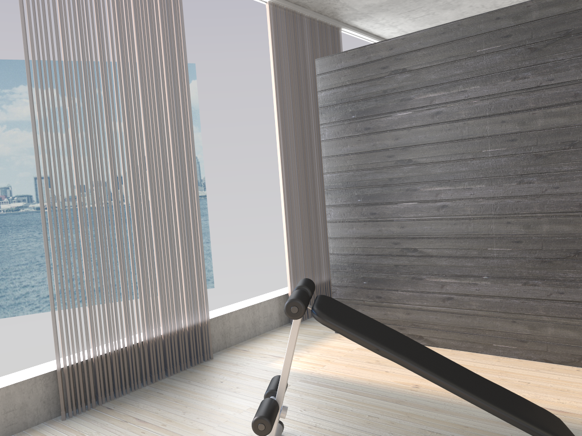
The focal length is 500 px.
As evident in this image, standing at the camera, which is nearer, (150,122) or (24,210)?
(150,122)

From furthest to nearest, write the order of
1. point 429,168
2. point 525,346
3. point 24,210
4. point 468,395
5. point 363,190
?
point 24,210 > point 363,190 > point 429,168 > point 525,346 > point 468,395

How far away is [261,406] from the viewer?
204cm

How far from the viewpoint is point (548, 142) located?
2922mm

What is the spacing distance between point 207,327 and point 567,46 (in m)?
2.88

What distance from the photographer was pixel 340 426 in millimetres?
2435

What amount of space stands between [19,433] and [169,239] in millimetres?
1358

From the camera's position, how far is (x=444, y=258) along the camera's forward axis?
3.37 metres

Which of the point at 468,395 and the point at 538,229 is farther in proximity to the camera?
the point at 538,229

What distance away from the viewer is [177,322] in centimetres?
337

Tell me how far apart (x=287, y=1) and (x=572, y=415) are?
11.9 ft

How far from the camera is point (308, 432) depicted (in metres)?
2.39

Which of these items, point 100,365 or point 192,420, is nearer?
point 192,420

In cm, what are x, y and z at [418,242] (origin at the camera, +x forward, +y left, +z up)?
(348, -88, -17)

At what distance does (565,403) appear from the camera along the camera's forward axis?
2.49m

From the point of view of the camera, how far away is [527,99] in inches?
117

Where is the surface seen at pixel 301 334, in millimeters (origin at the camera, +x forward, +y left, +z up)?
(4018, -84, -931)

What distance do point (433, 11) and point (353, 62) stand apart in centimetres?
171

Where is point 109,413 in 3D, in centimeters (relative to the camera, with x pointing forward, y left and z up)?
(279, 100, -108)

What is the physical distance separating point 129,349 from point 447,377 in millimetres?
1964

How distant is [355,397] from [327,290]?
199 centimetres

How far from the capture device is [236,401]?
2815mm

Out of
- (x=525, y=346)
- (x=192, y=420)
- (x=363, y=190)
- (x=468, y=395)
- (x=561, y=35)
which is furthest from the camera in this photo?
(x=363, y=190)
